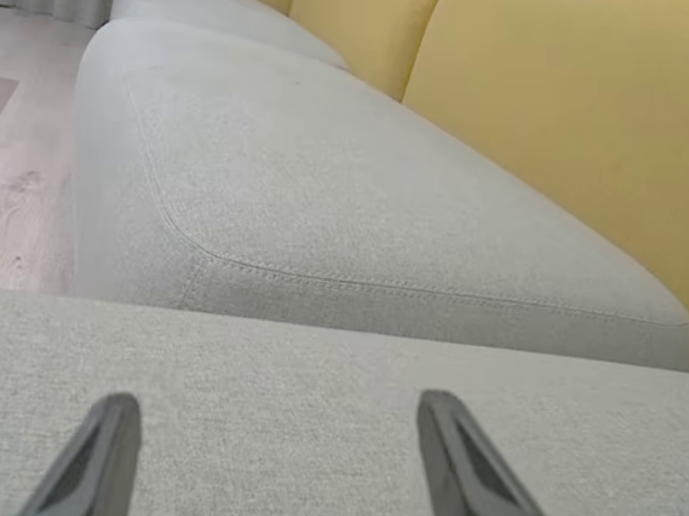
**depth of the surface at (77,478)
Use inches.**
Roughly 3.2 inches.

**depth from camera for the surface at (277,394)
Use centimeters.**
Estimated at 26.8 centimeters.

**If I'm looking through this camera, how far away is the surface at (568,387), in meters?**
Maybe 0.370 meters.

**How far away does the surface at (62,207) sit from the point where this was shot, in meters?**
It's roughly 1.320 meters from the lens.

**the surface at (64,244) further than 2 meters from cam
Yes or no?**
No

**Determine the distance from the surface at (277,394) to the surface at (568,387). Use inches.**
Best guess: 6.9 inches.

